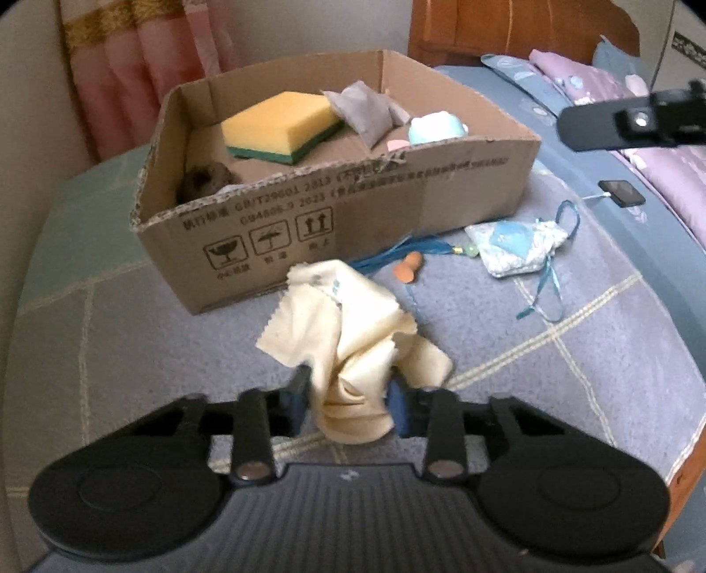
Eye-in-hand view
[request] Give me the depth of the blue tassel located at (397,253). Tell me briefly.
[reply] Estimated at 20.9 cm.
[request] The cream cloth located at (353,334) — depth? Answer in a sentence.
[reply] It's roughly 13.3 cm from the lens.
[request] Say which is nearer to the lens: the phone located at (622,191) or the grey pouch located at (366,112). Answer in a sentence.
[reply] Pretty sure it's the grey pouch.
[request] How far away from the viewer does the cardboard box located at (397,198) sit? Tell me briefly.
[reply] About 17.4 cm from the camera.
[request] Work out how far the yellow-green sponge located at (282,125) is from the camera's viewpoint. Tell me briefly.
[reply] Close to 21.9 cm.
[request] Using depth, how far is the grey pouch located at (366,112) from the cream cloth located at (353,334)? Tell me briefly.
[reply] About 20.8 cm.
[request] ok so the surface at (205,339) and the surface at (452,262), which one is further away from the camera in this shot
Answer in a sentence.
[reply] The surface at (452,262) is farther.
